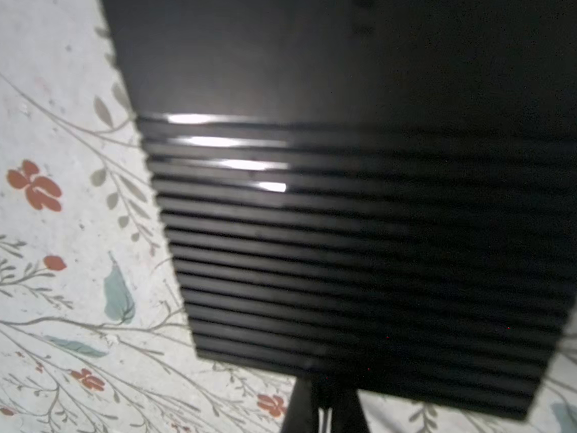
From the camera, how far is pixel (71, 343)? 15.3cm
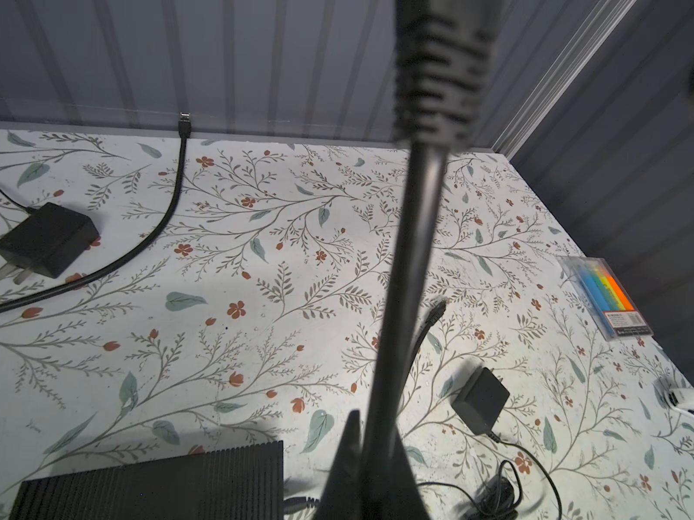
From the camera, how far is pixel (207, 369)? 25.3cm
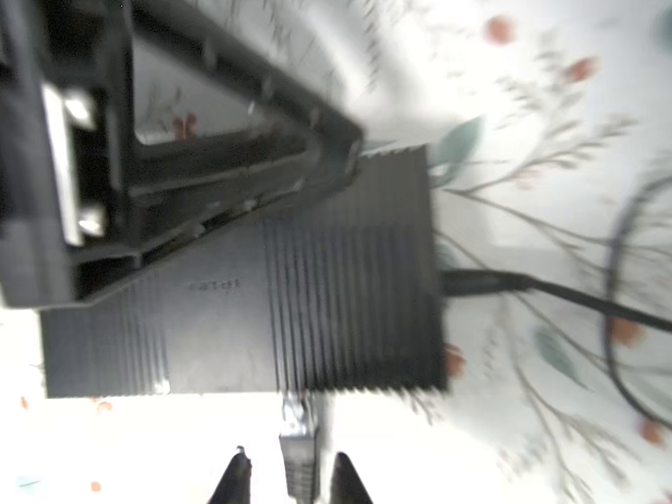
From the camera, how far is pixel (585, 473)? 12.6cm
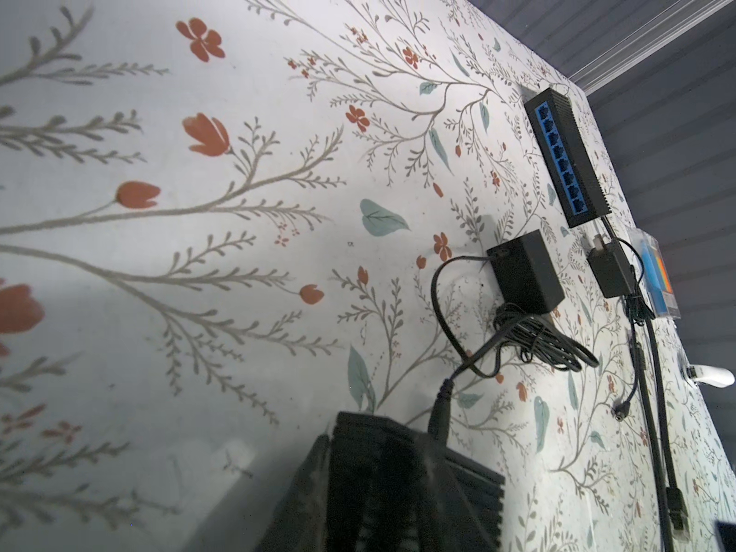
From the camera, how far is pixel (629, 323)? 38.0cm
